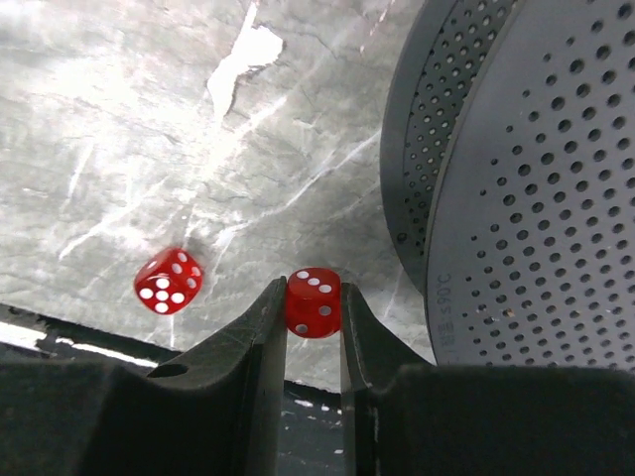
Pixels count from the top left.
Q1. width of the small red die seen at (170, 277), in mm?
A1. 23

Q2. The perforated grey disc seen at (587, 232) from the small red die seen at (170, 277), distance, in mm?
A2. 125

